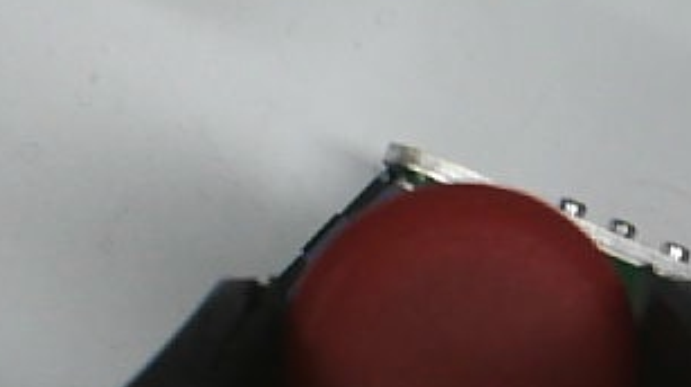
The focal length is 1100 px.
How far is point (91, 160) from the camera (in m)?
0.30
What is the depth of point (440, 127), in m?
0.32
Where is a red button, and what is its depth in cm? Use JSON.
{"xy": [462, 365], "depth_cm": 11.0}
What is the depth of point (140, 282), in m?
0.30
